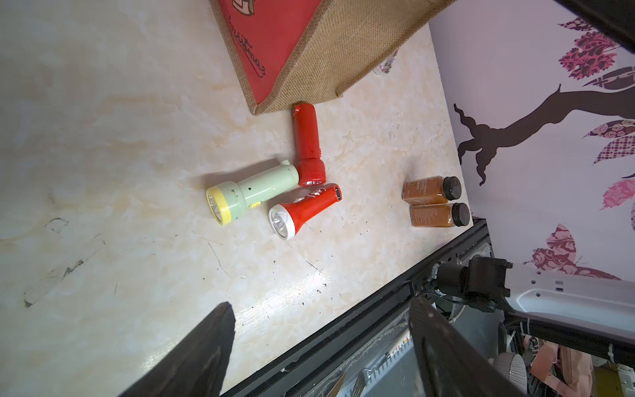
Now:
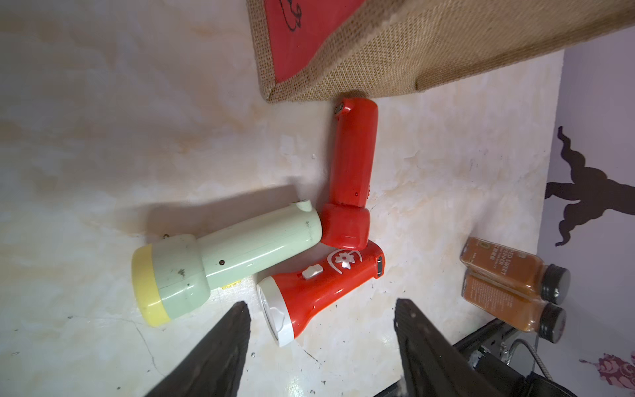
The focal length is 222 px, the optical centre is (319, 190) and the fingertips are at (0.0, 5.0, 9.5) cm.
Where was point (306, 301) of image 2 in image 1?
[297, 210]
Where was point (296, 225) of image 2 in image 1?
[283, 171]
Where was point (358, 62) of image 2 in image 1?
[296, 85]
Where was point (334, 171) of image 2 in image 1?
[298, 147]
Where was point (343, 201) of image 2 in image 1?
[306, 157]
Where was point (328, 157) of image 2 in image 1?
[293, 141]
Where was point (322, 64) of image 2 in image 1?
[278, 87]
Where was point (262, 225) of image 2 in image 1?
[265, 173]
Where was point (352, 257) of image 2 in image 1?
[320, 190]
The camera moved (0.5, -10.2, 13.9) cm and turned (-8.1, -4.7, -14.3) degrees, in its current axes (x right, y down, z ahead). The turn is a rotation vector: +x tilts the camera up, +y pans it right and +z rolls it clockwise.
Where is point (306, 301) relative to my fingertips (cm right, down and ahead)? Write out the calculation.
Same point in image 1: (297, 210)
Lens distortion: small
Without the rotation = (297, 210) rotated by (8.1, 4.7, 14.3) degrees = (315, 175)
Disparity in y = 175 - 301 = -126 px
Pixels from centre = 175 - 190 = -15 px
Depth = (focal length * move down - pixels from centre * move ahead) / disparity = (222 * (-10.2) - (-15) * 13.9) / (-126) = (-2264.4 - (-208.5)) / (-126) = -2055.9 / (-126) = 16.3 cm
Right of the camera: about -1.0 cm
Down from the camera: about 7.6 cm
Offset = (right, down, depth) - fingertips = (-1.0, 7.6, 16.3) - (0.0, 5.0, 9.5) = (-1.0, 2.6, 6.8) cm
Between the fingers? no
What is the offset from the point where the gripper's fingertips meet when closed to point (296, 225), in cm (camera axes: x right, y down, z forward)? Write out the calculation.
Same point in image 1: (283, 171)
Lens distortion: small
Without the rotation = (283, 171) rotated by (8.1, 4.7, 14.3) degrees = (310, 133)
Disparity in y = 133 - 225 = -92 px
Pixels from centre = 133 - 190 = -57 px
Depth = (focal length * move down - pixels from centre * move ahead) / disparity = (222 * (-10.2) - (-57) * 13.9) / (-92) = (-2264.4 - (-792.3)) / (-92) = -1472.1 / (-92) = 16.0 cm
Right of the camera = (x - centre x) * depth / focal length = (296 - 319) * 16.0 / 222 = -1.7 cm
Down from the camera = (y - centre y) * depth / focal length = (225 - 190) * 16.0 / 222 = 2.5 cm
Offset = (right, down, depth) - fingertips = (-1.7, 2.5, 16.0) - (0.0, 5.0, 9.5) = (-1.7, -2.5, 6.5) cm
Between the fingers? no
